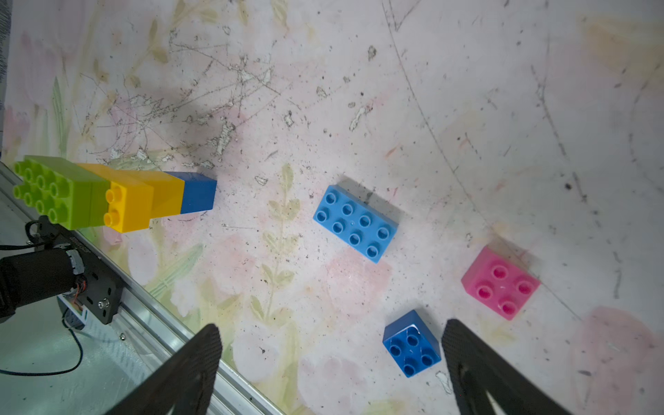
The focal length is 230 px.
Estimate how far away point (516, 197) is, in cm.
16.5
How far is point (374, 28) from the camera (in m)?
0.188
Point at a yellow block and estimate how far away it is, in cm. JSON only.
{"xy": [130, 193], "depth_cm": 16.5}
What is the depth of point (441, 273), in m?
0.186
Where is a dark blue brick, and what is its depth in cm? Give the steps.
Location: (409, 340)
Edges: (392, 357), (431, 332)
Apparent size = √((431 − 392)² + (357 − 332)²) = 46 px
Real size ≈ 3.5 cm
Depth = focal length × real size / apparent size = 230 × 3.5 / 46 = 17.5 cm
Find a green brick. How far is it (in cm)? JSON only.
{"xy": [61, 189], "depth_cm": 15.0}
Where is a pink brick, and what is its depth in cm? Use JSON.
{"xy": [501, 286], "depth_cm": 15.6}
